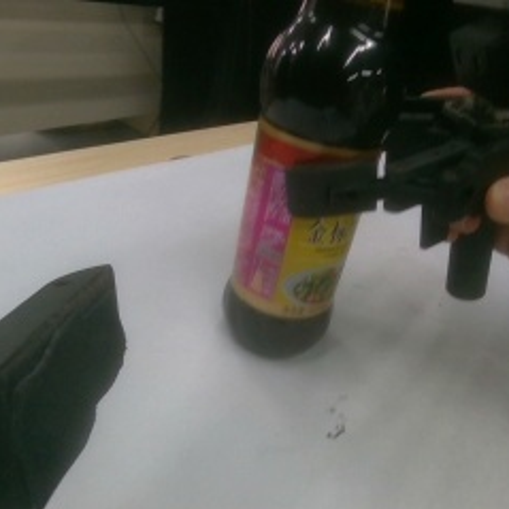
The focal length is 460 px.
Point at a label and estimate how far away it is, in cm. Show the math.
Pixel: (290, 248)
Edges: (244, 211), (351, 241)
Apparent size = sqrt((351 - 244)^2 + (241 - 211)^2) = 111 px
Real size: about 5.6 cm
Depth = focal length * real size / apparent size = 460 * 5.6 / 111 = 23.2 cm
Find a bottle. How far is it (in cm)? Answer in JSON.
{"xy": [331, 92], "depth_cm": 18.6}
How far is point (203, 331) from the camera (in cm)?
27.9
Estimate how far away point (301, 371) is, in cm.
26.6
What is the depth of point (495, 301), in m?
0.37
